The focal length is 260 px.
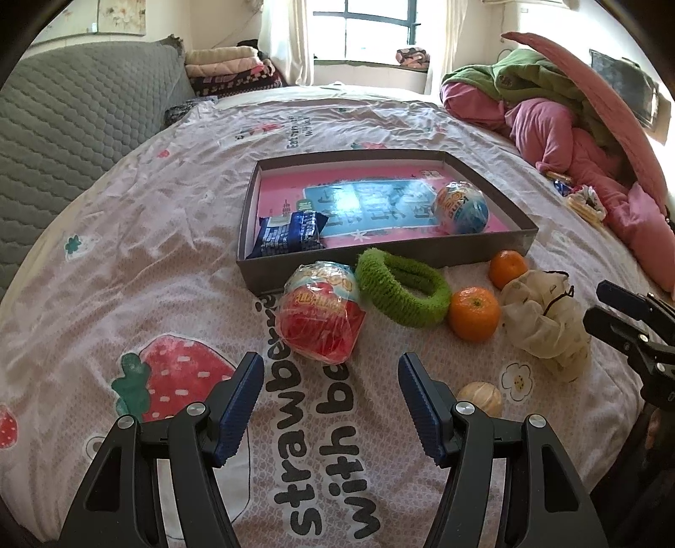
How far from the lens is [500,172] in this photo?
41.6cm

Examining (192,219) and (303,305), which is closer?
(303,305)

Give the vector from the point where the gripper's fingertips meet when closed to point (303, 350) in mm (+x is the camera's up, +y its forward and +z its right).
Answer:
(1, 11, -16)

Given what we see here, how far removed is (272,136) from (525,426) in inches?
22.86

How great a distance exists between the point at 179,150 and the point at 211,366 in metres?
0.543

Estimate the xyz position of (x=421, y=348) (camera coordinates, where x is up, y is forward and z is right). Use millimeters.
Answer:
(-41, 167, 60)

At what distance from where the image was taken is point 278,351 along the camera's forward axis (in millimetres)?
161

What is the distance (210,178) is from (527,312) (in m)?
0.427

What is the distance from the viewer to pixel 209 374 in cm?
14.7

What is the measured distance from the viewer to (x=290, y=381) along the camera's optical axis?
152 mm

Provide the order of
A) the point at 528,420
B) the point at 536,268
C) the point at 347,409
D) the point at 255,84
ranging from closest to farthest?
the point at 528,420 → the point at 347,409 → the point at 536,268 → the point at 255,84

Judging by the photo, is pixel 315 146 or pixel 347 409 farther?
pixel 315 146

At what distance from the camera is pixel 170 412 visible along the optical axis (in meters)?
0.131

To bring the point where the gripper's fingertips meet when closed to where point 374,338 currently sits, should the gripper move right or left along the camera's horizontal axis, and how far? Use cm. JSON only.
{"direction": "right", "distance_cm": 2.8}

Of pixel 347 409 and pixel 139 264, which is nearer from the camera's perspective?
pixel 347 409

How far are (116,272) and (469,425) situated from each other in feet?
1.082

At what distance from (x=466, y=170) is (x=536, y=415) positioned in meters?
0.367

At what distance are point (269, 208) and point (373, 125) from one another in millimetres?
439

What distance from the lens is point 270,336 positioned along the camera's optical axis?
6.85 inches

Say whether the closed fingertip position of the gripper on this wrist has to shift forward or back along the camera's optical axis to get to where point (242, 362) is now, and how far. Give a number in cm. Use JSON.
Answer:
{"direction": "back", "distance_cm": 2.5}

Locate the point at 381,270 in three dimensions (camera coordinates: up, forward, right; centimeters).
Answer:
(1.1, 15.3, 2.8)

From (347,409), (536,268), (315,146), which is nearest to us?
(347,409)

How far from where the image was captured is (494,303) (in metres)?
0.156

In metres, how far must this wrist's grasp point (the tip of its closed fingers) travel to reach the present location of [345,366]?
0.033

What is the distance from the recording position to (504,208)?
0.863ft

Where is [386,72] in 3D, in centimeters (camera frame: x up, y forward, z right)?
(237.4, 207.0, 57.6)

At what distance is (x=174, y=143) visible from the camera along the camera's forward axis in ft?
1.600
